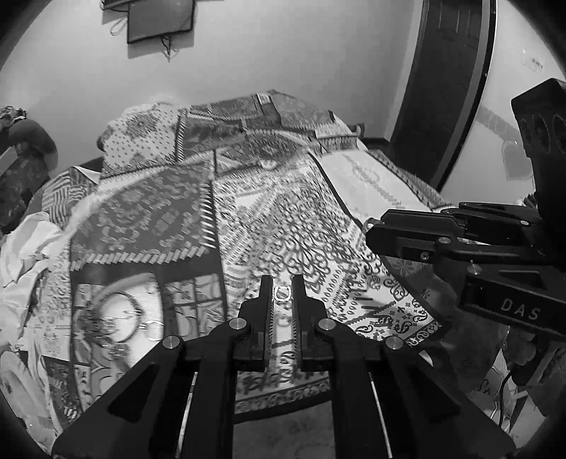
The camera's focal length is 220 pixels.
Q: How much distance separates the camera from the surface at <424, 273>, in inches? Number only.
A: 6.7
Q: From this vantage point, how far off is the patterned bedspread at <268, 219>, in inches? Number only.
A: 9.7
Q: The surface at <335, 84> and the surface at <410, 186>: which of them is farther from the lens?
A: surface at <335, 84>
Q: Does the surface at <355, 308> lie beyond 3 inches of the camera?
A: yes
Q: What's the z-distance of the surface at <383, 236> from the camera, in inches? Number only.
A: 4.6
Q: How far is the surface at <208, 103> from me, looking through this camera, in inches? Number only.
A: 27.3
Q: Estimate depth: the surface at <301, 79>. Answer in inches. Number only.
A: 51.5
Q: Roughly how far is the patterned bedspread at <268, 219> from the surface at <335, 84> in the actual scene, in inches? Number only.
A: 66.3
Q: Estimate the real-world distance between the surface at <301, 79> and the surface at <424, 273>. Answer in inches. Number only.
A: 62.9
